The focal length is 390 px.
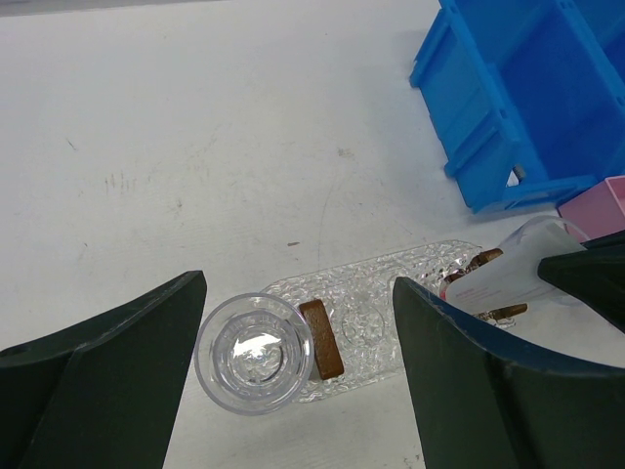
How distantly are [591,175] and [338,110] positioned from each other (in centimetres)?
29.4

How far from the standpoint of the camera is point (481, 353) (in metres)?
0.075

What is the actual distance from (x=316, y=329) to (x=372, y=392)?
0.116m

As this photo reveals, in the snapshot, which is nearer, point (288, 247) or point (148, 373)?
point (148, 373)

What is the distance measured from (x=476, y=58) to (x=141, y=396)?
414 mm

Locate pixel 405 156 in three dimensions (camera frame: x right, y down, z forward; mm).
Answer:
(114, -98, 460)

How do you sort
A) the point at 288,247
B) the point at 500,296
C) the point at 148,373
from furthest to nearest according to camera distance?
the point at 288,247 → the point at 500,296 → the point at 148,373

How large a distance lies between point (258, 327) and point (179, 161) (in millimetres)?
224

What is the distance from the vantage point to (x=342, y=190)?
431 mm

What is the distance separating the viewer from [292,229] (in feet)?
1.332

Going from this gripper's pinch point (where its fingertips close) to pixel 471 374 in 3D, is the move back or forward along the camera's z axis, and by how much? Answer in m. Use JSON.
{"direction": "back", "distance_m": 0.073}

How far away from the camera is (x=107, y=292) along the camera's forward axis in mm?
356

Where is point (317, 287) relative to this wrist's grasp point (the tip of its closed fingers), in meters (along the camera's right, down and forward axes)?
(0.012, 0.032, 0.236)

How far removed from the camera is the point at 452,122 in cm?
44.2

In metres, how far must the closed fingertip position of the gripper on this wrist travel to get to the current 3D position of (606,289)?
0.168

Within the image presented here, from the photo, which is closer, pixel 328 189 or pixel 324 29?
pixel 328 189

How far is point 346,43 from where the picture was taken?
0.510 m

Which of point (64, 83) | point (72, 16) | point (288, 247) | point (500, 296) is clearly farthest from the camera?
point (72, 16)

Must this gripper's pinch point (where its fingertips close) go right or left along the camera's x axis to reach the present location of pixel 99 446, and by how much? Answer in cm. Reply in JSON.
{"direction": "left", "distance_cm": 3.9}

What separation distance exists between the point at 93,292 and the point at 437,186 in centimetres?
38.2

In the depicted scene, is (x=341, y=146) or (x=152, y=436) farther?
(x=341, y=146)

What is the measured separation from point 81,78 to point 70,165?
0.112 m

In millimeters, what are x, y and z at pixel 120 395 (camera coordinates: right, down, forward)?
(-44, 36, 87)

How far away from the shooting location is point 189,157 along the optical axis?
1.366 ft

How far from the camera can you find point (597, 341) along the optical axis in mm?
413

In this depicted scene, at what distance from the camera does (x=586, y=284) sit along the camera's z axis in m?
0.207

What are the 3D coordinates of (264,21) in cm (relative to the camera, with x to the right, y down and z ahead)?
(-6.1, -28.5, 50.0)
